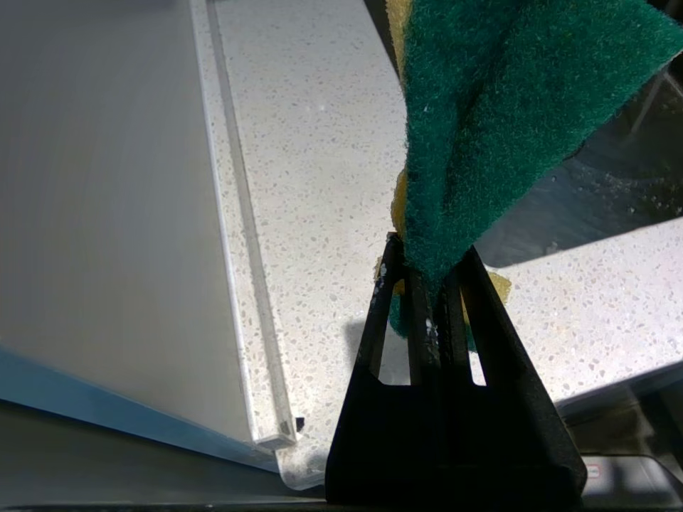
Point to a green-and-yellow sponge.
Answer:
(500,107)

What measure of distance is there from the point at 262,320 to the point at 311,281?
6.1 cm

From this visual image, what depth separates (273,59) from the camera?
47.2cm

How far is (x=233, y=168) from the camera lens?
1.193 feet

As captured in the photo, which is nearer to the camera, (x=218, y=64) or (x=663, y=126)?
(x=218, y=64)

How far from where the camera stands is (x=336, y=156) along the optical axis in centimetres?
41.2

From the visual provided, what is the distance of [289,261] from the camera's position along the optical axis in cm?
37.0

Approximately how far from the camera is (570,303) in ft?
1.048

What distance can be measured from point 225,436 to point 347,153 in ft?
0.881

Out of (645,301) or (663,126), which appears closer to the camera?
(645,301)

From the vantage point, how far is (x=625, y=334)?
305mm

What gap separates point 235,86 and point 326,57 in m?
0.095

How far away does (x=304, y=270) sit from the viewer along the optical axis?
36.5 centimetres

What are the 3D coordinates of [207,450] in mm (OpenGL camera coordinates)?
(-61, -89, -217)

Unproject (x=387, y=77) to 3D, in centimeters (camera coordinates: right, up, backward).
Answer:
(4.6, 17.6, -45.5)

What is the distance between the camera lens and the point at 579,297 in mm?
321

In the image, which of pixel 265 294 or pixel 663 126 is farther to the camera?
pixel 663 126

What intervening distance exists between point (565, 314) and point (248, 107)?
1.086ft
